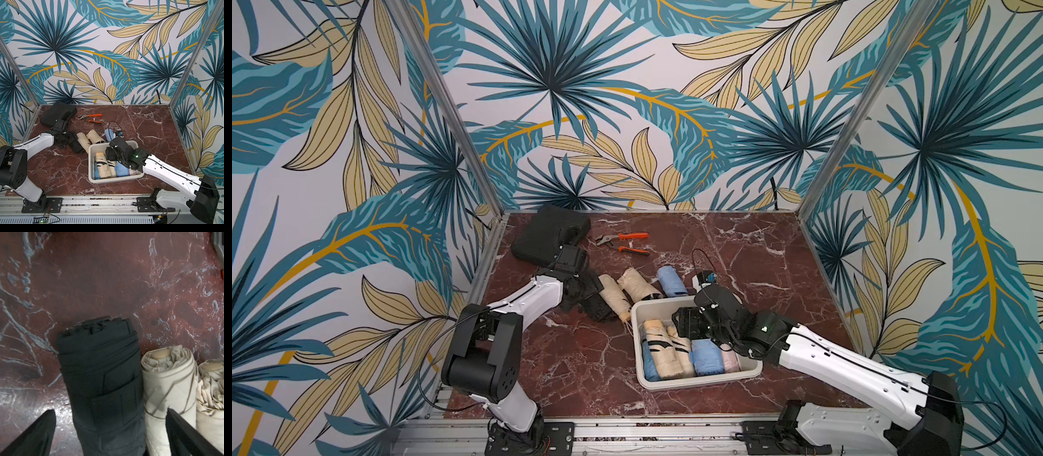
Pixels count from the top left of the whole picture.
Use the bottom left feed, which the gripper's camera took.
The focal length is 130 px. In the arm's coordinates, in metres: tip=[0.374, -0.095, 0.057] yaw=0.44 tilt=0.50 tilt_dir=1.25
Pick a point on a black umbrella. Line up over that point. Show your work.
Black umbrella: at (101, 379)
Where the gripper would land: (109, 414)
Offset right in the image ≈ -0.007 m
Offset up in the image ≈ 0.029 m
Image right, in the arm's axes = (cos(yaw), sin(yaw)) = (cos(0.44), sin(0.44)) = (0.905, 0.426)
Image up, in the arm's axes = (-sin(yaw), cos(yaw)) = (-0.426, 0.905)
Move = offset right * image right + offset up * image up = -0.007 * (0.905, 0.426) + 0.029 * (-0.426, 0.905) = (-0.019, 0.023) m
New position = tip + move = (0.374, -0.095) + (-0.019, 0.023) = (0.355, -0.072) m
Length of the move = sqrt((-0.019)^2 + 0.023^2) = 0.030 m
Lined up already (within 0.02 m)? 0.030 >= 0.02, so no
